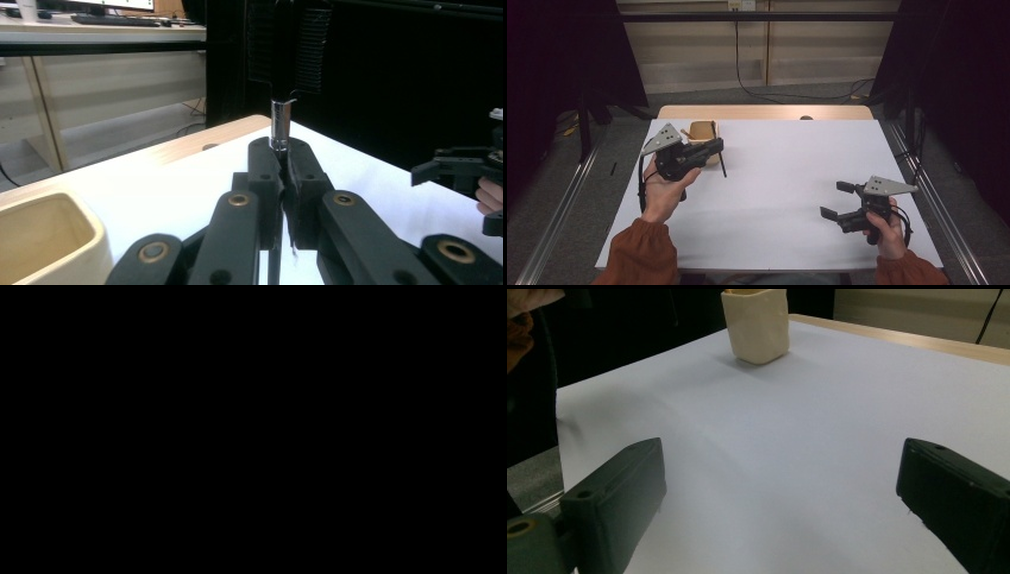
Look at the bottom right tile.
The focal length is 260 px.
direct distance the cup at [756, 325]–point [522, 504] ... 151.3 cm
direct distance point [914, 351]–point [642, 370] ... 47.7 cm
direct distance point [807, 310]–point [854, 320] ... 44.4 cm
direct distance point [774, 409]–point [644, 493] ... 25.9 cm
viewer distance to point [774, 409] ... 32.6 cm
